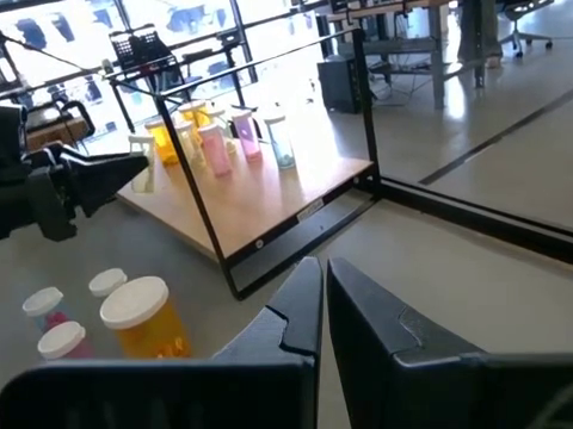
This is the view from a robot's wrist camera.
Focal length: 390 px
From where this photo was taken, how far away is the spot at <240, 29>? 372 cm
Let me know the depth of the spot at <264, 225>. 36 cm
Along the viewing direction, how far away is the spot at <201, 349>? 30 cm
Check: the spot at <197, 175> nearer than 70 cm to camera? Yes
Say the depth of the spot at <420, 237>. 36 cm
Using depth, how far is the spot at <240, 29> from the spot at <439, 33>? 186 cm
